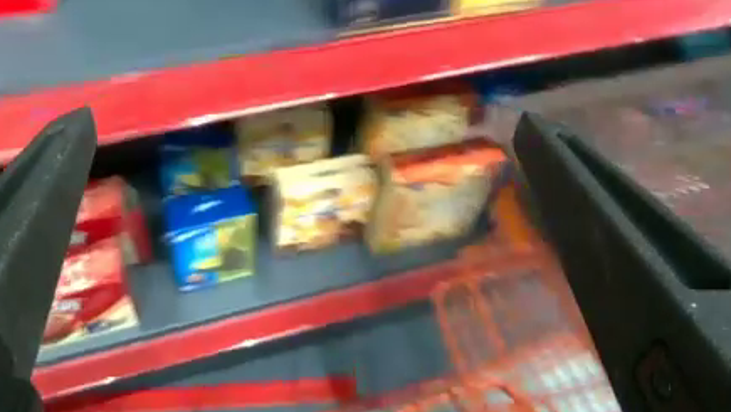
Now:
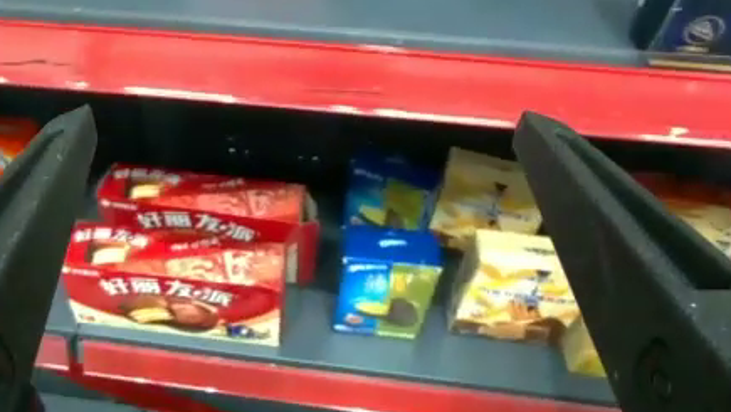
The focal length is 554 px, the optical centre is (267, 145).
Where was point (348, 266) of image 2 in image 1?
[176, 238]
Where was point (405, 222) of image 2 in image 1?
[218, 178]
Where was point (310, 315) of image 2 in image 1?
[158, 287]
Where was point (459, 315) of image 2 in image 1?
[281, 242]
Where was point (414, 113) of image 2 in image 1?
[174, 122]
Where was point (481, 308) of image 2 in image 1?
[297, 231]
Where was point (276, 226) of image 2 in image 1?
[102, 222]
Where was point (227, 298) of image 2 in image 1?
[77, 303]
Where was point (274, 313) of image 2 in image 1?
[125, 299]
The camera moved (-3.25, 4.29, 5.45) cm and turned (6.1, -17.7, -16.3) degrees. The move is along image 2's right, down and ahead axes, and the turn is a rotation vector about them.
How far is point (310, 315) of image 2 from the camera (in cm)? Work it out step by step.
Same point in image 1: (158, 287)
Lens distortion: small
With the camera's turn undone = (158, 287) rotated by (-6.1, 17.7, 16.3) degrees = (284, 335)
Parallax in x = 284 − 310 = -26 px
Pixels from centre = 284 − 267 = 17 px
Depth = (focal length × move right − pixels from centre × move ahead) ÷ parallax = (554 × (-3.25) − 17 × 5.45) ÷ (-26) = (-1800.5 − 92.65) ÷ (-26) = -1893.15 ÷ (-26) = 72.8 cm
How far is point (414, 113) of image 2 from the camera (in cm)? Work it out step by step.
Same point in image 1: (174, 122)
Lens distortion: small
With the camera's turn undone = (174, 122) rotated by (-6.1, 17.7, 16.3) degrees = (346, 180)
Parallax in x = 346 − 414 = -68 px
Pixels from centre = 346 − 267 = 79 px
Depth = (focal length × move right − pixels from centre × move ahead) ÷ parallax = (554 × (-3.25) − 79 × 5.45) ÷ (-68) = (-1800.5 − 430.55) ÷ (-68) = -2231.05 ÷ (-68) = 32.8 cm
